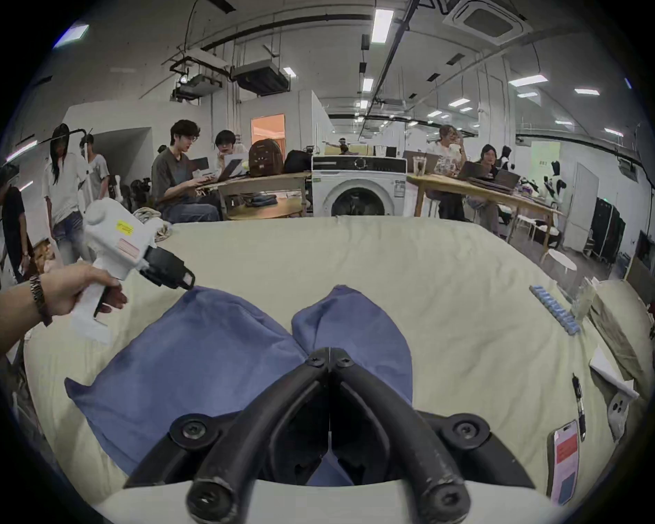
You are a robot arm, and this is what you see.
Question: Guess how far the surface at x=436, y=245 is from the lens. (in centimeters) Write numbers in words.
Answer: Fifty-seven centimetres.

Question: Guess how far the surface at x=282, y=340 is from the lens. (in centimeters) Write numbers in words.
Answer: Twenty-five centimetres.

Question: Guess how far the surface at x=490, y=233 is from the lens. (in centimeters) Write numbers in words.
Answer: Seventy-one centimetres.

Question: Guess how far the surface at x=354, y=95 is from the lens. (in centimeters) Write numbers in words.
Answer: Five hundred forty-two centimetres.

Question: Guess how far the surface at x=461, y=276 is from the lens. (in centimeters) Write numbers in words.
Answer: Forty-one centimetres.

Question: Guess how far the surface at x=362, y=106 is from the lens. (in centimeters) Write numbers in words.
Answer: Five hundred seventy-four centimetres.

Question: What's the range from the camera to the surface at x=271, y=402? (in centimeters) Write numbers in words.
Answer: Six centimetres.

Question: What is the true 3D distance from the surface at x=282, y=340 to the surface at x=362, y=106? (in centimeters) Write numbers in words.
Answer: Eight hundred seventeen centimetres.

